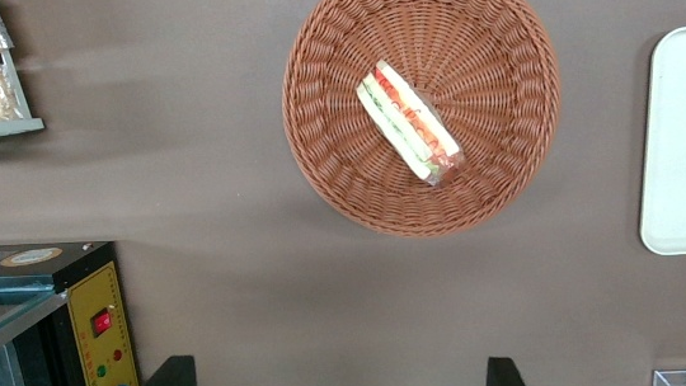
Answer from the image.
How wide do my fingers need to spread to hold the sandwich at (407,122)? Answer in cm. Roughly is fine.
5 centimetres
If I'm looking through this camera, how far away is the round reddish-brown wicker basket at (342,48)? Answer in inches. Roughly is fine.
22 inches
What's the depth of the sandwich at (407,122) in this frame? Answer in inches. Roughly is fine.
19 inches
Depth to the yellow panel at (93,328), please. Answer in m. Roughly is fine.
0.58 metres
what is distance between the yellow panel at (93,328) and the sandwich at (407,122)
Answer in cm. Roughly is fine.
44 centimetres
